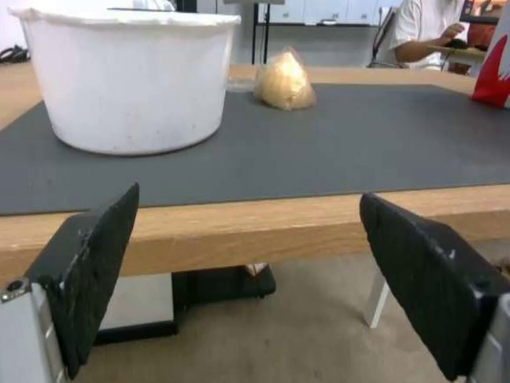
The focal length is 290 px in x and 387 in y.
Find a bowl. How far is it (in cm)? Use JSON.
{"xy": [126, 88], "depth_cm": 24.9}
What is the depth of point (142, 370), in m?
1.00
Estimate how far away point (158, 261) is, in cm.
21.1
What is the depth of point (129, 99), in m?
0.25
